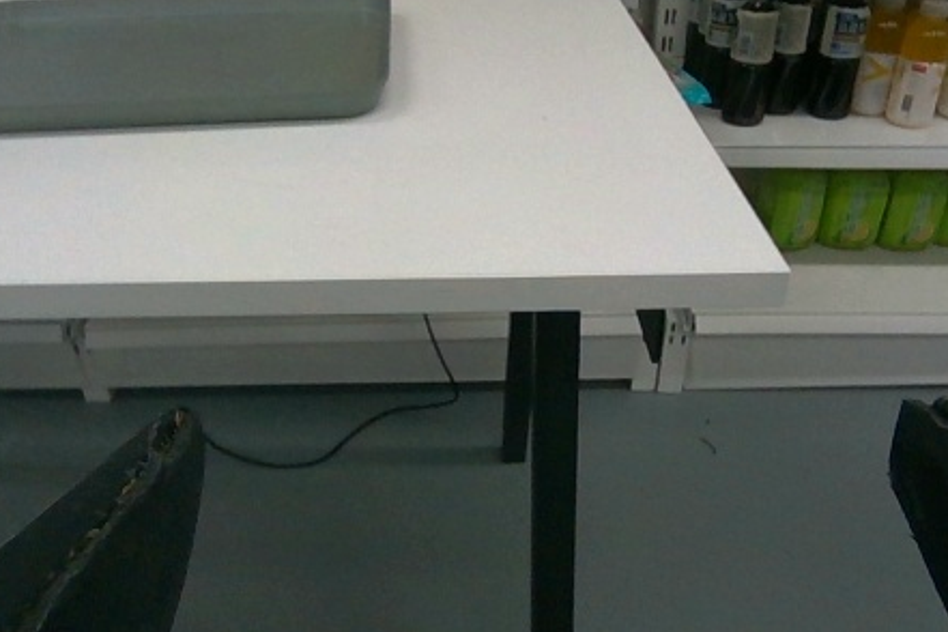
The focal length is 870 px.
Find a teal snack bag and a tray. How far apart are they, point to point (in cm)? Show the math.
Teal snack bag: pixel (856, 194), depth ≈ 142.9 cm
Tray: pixel (321, 54), depth ≈ 66.0 cm
Gap across the image ≈ 75.9 cm
Depth gap = 142.9 - 66.0 = 76.9 cm
Straight-line distance = sqrt(gap across the image^2 + depth gap^2) = sqrt(75.9^2 + 76.9^2) = 108.0 cm
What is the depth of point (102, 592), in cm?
7.5
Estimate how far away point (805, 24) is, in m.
1.28
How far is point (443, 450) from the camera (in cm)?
132.1
